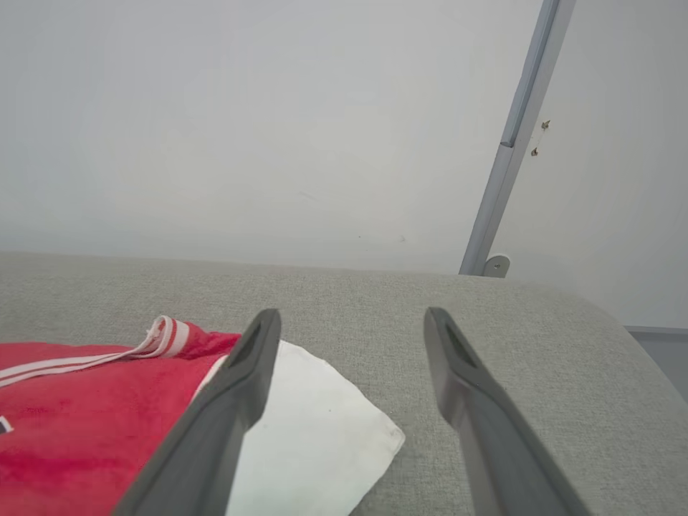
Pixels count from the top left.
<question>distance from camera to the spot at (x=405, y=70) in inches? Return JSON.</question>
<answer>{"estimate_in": 16.1}</answer>
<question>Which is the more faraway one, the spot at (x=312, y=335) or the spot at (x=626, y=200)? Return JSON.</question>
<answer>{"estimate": "spot at (x=626, y=200)"}</answer>
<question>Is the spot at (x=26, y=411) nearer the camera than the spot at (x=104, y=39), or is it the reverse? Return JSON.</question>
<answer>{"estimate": "spot at (x=26, y=411)"}</answer>
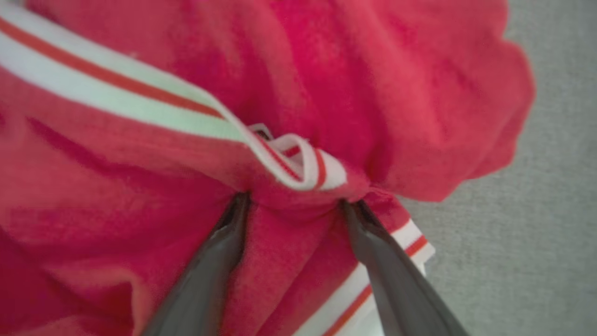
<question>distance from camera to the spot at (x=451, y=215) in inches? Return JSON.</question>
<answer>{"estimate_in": 4.5}</answer>
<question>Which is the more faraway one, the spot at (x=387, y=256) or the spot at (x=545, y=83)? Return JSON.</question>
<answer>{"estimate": "spot at (x=545, y=83)"}</answer>
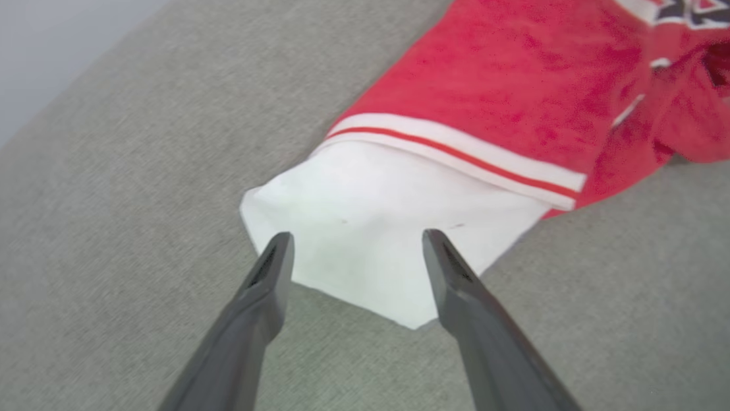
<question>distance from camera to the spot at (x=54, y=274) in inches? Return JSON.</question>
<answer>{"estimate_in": 8.3}</answer>
